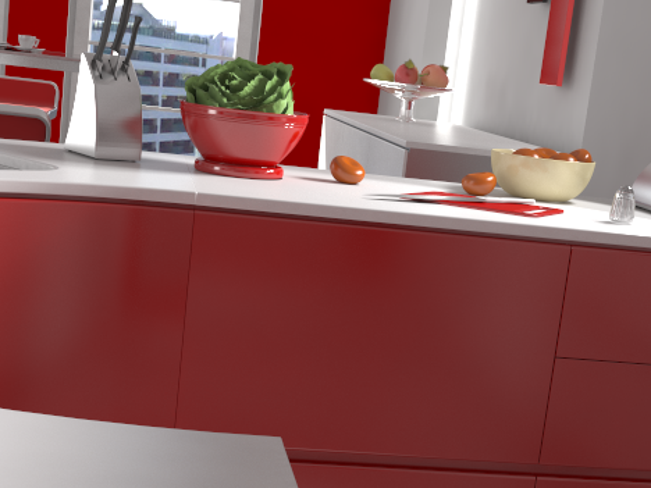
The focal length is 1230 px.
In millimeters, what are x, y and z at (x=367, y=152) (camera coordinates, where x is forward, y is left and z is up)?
(4469, -154, 329)

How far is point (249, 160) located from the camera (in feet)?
7.03

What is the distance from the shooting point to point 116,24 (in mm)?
6699

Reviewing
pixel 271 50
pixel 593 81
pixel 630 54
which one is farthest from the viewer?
pixel 271 50

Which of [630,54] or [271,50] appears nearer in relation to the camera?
[630,54]

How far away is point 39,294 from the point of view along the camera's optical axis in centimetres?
182

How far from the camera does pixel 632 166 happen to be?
3.27 metres

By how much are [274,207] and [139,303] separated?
25 cm

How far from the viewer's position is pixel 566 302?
198 centimetres

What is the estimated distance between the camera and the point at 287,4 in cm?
669

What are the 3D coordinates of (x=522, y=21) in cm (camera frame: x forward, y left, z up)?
(507, -80, 90)

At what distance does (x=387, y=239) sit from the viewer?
192cm

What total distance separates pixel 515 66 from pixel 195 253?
3450 mm

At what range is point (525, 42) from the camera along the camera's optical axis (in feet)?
16.4

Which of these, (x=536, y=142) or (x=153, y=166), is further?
(x=536, y=142)

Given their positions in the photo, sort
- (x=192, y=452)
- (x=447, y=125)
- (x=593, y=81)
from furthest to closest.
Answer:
1. (x=447, y=125)
2. (x=593, y=81)
3. (x=192, y=452)

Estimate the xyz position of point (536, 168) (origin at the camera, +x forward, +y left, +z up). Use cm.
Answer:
(231, -39, 14)

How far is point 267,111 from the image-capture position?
212 centimetres

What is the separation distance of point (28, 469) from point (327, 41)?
20.5 feet

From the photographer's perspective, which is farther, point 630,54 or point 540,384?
point 630,54

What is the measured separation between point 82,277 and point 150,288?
0.10m

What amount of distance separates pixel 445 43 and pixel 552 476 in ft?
13.3

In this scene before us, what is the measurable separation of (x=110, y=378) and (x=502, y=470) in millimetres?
661
